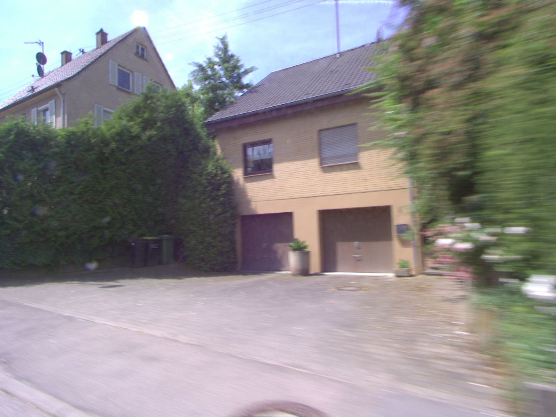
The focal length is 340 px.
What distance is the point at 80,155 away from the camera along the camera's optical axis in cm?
1016

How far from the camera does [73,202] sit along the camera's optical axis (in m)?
10.3

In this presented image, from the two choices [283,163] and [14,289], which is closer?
[14,289]

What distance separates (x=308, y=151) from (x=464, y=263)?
8.15 meters

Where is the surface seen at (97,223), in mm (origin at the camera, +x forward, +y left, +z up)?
(10803, 5870, -479)

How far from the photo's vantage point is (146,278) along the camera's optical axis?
9514 millimetres

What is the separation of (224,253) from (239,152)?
12.8 ft

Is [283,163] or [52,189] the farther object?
[283,163]

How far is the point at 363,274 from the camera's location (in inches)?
446

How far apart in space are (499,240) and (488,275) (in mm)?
777

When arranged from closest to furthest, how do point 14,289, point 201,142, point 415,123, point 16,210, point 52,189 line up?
1. point 415,123
2. point 14,289
3. point 16,210
4. point 52,189
5. point 201,142

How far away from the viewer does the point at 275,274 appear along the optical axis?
12.1 m

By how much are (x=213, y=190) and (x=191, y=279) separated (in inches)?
149

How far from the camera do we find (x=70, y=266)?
10454 mm

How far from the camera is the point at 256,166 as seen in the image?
50.3 ft

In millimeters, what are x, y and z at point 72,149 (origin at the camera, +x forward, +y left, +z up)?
(10437, 6426, 1762)

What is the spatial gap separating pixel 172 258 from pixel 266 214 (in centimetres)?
393

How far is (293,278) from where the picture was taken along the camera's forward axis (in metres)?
10.7

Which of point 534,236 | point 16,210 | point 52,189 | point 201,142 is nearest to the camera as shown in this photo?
point 534,236

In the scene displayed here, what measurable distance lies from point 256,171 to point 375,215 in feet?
19.7

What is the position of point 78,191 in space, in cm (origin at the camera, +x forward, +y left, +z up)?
(1020, 612, 50)

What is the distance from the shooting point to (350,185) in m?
11.5

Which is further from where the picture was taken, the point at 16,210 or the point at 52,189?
the point at 52,189
